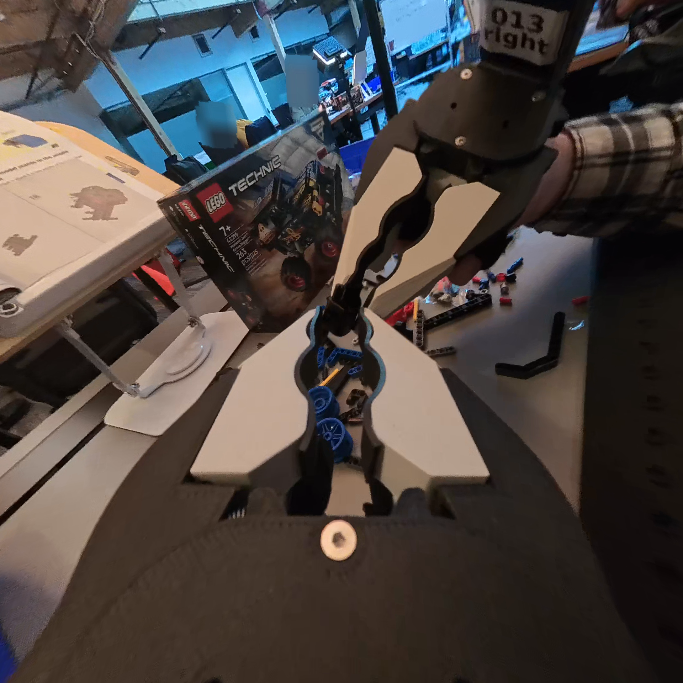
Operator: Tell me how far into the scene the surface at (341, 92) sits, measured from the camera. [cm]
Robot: roughly 289.6 cm
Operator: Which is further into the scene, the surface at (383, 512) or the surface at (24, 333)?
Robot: the surface at (24, 333)
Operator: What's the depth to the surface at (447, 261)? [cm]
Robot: roughly 14.7 cm
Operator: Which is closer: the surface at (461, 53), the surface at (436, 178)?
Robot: the surface at (436, 178)
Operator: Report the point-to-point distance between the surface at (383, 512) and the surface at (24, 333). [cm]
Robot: roughly 33.5 cm
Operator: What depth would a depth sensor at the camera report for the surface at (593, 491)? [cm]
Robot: roughly 15.0 cm
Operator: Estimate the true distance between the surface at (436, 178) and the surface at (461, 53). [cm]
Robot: roughly 178.4 cm
